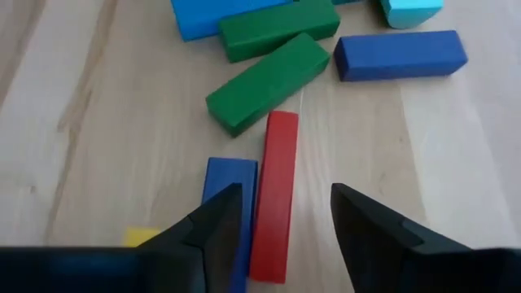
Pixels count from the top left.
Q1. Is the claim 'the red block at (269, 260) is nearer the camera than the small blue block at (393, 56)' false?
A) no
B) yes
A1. A

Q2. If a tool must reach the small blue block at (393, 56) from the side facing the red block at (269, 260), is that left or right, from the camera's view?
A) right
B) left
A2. B

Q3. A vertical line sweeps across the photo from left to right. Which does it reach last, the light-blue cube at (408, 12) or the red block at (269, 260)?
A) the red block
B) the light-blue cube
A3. B

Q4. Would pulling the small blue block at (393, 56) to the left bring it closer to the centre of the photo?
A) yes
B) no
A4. A

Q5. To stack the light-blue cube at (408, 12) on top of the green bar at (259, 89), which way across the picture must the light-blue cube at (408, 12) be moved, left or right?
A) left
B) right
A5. A

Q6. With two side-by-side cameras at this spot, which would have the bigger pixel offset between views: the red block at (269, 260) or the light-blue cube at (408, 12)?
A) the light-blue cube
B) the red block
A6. B

